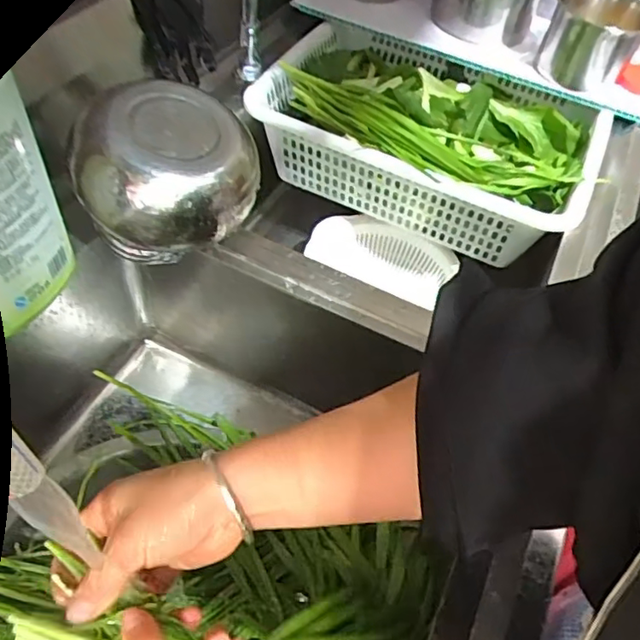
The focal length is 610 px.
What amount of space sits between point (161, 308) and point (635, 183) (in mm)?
646

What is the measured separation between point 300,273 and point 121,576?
320mm

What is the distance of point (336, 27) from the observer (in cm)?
94.5

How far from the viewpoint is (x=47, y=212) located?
0.487 metres

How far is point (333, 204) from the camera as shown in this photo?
86.3cm

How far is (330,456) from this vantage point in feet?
1.175

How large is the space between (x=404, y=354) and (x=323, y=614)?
9.83 inches

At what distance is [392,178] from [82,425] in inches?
18.34

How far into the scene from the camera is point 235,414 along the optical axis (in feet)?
2.338

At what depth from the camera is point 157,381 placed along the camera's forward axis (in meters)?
0.739

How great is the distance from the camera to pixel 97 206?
1.723 ft

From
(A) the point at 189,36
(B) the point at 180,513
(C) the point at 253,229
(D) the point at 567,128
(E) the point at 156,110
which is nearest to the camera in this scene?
(B) the point at 180,513

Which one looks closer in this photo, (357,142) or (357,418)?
(357,418)

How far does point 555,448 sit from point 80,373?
59.9 centimetres

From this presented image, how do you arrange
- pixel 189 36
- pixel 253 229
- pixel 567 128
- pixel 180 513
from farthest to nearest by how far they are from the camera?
pixel 253 229 → pixel 567 128 → pixel 189 36 → pixel 180 513

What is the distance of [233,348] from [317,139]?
0.912 feet

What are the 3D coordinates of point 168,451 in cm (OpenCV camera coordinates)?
(-14.6, 12.7, 58.3)

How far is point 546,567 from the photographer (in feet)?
1.402

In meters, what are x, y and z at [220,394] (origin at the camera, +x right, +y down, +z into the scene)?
(-0.121, 0.091, 0.735)

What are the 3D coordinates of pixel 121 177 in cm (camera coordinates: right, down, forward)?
(-16.7, -12.0, 50.9)

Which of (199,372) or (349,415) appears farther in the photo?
(199,372)

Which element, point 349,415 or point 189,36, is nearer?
point 349,415

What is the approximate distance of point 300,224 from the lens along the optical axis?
3.061 ft
